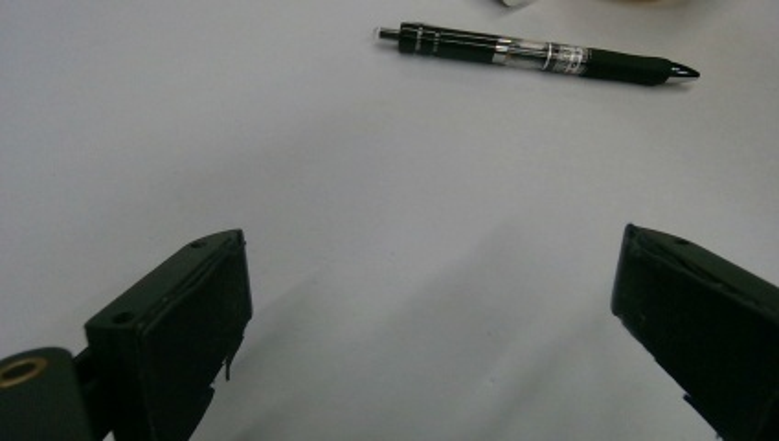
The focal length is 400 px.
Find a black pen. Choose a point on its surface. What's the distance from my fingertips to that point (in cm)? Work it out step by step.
Where the fingertips would meet: pixel (423, 247), depth ≈ 11.4 cm
Black pen: pixel (423, 39), depth ≈ 17.7 cm
Forward = object depth − fingertip depth = 17.7 − 11.4 = 6.3 cm
Right of the fingertips ≈ 0.5 cm
Down from the fingertips ≈ -8.8 cm
Total distance = √(forward² + right² + down²) = √(6.3² + 0.5² + (-8.8)²) = 10.8 cm
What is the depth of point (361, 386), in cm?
10.9
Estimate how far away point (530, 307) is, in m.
0.125
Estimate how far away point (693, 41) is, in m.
0.209
